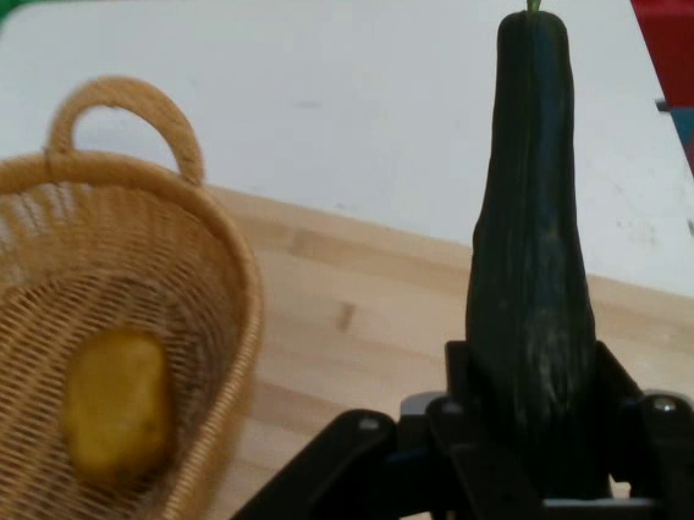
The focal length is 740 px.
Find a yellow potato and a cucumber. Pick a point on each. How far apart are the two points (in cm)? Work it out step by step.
Yellow potato: at (114, 410), depth ≈ 38.4 cm
Cucumber: at (533, 267), depth ≈ 16.7 cm
Difference in the image plane ≈ 19.1 cm
Depth difference = 38.4 − 16.7 = 21.7 cm
Straight-line distance = √(difference in the image plane² + depth difference²) = √(19.1² + 21.7²) = 28.9 cm
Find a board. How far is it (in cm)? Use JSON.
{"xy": [365, 330], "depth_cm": 47.8}
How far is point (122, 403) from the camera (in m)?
0.386
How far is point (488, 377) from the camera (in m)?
0.163
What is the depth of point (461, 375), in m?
0.162
